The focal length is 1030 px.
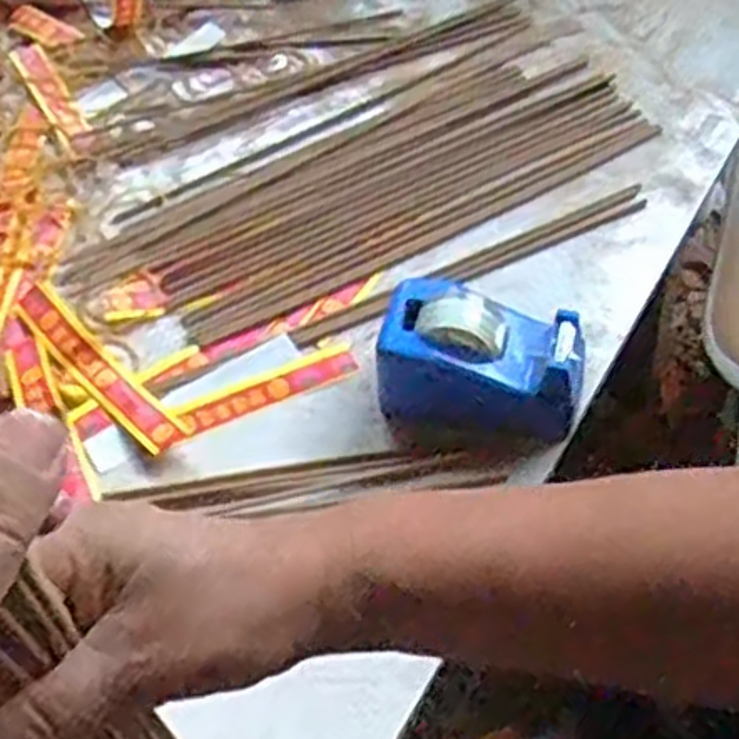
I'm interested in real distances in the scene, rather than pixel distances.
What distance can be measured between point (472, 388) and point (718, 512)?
189 millimetres

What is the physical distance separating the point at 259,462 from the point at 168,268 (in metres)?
0.142

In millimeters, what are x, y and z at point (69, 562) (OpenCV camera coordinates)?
(-80, 52, 288)

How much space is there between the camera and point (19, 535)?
0.693 feet

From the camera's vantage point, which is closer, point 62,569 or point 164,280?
point 62,569

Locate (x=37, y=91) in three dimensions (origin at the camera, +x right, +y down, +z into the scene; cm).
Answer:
(-21.1, -17.9, 68.3)

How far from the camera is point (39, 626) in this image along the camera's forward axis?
290mm

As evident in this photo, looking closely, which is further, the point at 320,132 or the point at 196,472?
the point at 320,132

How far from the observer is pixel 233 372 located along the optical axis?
543mm

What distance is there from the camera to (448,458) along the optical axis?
1.630 ft

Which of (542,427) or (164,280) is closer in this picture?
(542,427)

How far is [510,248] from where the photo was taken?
1.904 ft

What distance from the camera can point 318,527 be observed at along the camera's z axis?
30.9 centimetres

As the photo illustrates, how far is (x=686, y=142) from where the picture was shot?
624mm

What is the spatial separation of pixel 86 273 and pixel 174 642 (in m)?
0.342

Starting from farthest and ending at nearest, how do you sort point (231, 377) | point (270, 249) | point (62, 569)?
point (270, 249) > point (231, 377) > point (62, 569)

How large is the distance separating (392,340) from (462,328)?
0.034 meters

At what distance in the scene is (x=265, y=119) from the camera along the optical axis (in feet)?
2.165

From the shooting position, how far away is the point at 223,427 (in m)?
0.522

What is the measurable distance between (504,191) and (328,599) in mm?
370

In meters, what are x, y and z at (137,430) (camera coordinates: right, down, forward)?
(-0.113, 0.030, 0.522)

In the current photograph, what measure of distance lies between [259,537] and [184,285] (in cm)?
30.1

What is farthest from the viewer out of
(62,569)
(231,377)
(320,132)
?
(320,132)
